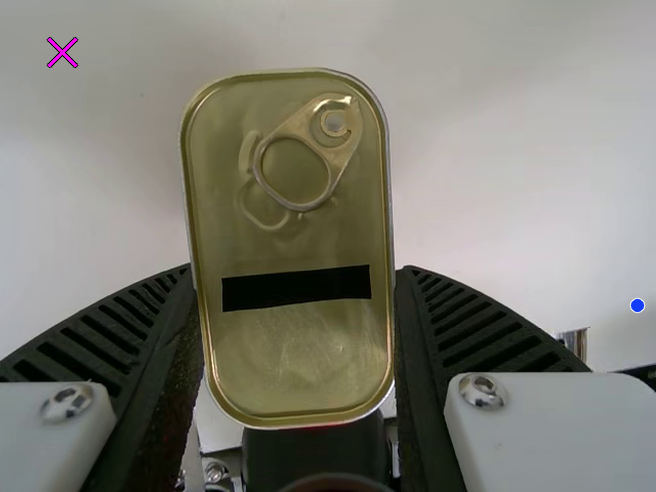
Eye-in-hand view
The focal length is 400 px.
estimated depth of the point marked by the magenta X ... 20.2 centimetres.
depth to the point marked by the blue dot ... 28.1 centimetres.
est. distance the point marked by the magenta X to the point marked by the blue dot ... 39.1 centimetres.
